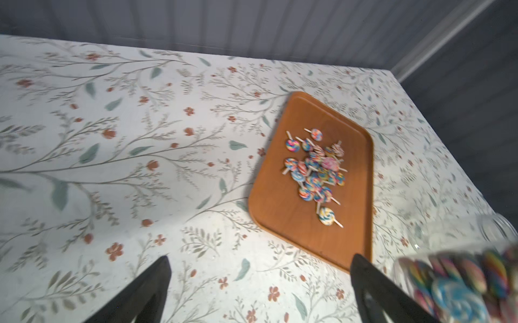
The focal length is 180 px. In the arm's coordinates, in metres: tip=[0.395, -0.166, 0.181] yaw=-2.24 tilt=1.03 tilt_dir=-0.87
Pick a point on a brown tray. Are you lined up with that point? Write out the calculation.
Brown tray: pixel (281, 212)
Where the gripper would land if it went straight down: (218, 270)
Gap right in the image ≈ 0.090 m
Gap up in the image ≈ 0.075 m
Image right, in the arm's axes = (cos(yaw), sin(yaw)) = (cos(-2.24), sin(-2.24)) = (-0.620, -0.784)
Image up, in the arm's axes = (-sin(yaw), cos(yaw)) = (0.784, -0.620)
Move = gap right × image right + gap up × image up = 0.090 × (-0.620, -0.784) + 0.075 × (0.784, -0.620) = (0.003, -0.117) m
Goal = tip + move = (0.395, -0.166) + (0.003, -0.117) = (0.398, -0.283) m
Distance to move = √(0.003² + (-0.117)²) = 0.117 m
Lined up (within 0.02 m)? 0.117 ≥ 0.02, so no
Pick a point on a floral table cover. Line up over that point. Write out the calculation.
Floral table cover: pixel (137, 132)
Where the gripper would land if it went straight down: (218, 270)
Gap right in the image ≈ -0.138 m
Gap up in the image ≈ 0.168 m
Image right, in the arm's axes = (cos(yaw), sin(yaw)) = (cos(-2.24), sin(-2.24)) = (-0.620, -0.784)
Image up, in the arm's axes = (-sin(yaw), cos(yaw)) = (0.784, -0.620)
Move = gap right × image right + gap up × image up = -0.138 × (-0.620, -0.784) + 0.168 × (0.784, -0.620) = (0.217, 0.004) m
Goal = tip + move = (0.395, -0.166) + (0.217, 0.004) = (0.612, -0.162) m
Distance to move = √(0.217² + 0.004²) = 0.217 m
Already lined up (within 0.02 m)? 0.217 ≥ 0.02, so no
